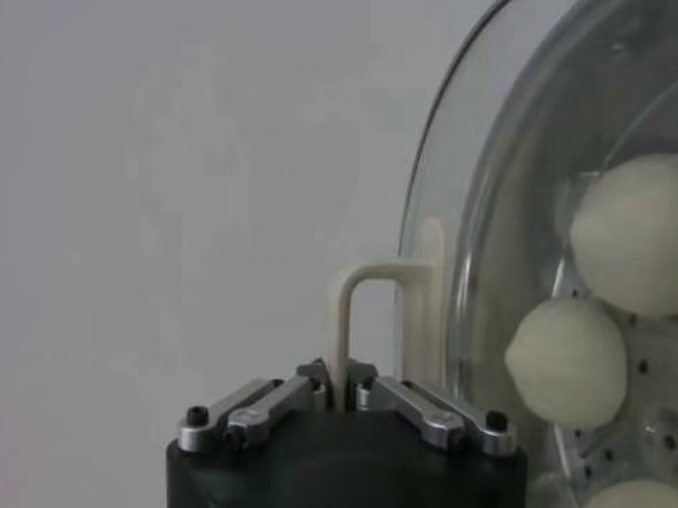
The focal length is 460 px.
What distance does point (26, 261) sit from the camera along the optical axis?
47.4 cm

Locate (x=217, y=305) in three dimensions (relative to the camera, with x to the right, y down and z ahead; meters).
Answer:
(-0.133, 0.057, 0.491)

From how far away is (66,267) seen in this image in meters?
0.477

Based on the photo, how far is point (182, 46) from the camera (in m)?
0.465

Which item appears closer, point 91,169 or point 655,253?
point 655,253

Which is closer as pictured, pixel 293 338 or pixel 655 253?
pixel 655 253

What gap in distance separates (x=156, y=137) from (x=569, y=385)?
1.419ft

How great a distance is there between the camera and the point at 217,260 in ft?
1.595

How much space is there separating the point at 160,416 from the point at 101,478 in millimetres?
101

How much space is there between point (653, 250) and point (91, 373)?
0.519 meters

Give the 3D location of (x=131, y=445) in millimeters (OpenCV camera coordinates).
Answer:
(-234, 216, 497)

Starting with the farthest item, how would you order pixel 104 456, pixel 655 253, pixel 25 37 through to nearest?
pixel 104 456, pixel 25 37, pixel 655 253

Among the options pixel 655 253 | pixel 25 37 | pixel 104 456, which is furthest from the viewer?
pixel 104 456

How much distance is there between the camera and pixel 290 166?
484 mm

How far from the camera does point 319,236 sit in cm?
49.2

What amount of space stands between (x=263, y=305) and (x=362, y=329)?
113 millimetres

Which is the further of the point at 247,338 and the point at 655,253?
the point at 247,338

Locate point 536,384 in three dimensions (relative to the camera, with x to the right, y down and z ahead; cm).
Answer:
(11.5, 7.6, 27.0)

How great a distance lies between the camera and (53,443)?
1.615 feet

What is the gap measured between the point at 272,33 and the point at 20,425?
51.4cm

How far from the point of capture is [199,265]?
0.486 metres

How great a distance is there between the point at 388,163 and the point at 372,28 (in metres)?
0.144

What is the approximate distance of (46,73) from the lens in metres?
0.454
